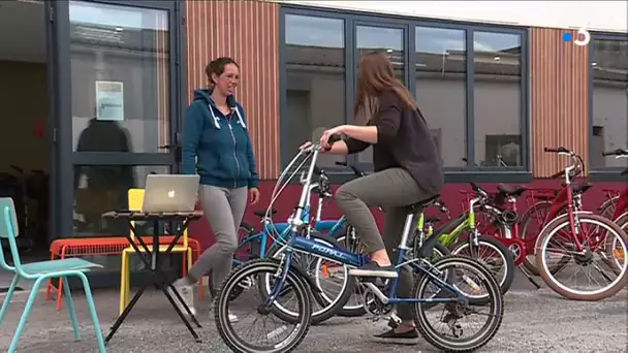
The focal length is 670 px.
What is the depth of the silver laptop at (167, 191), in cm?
399.0
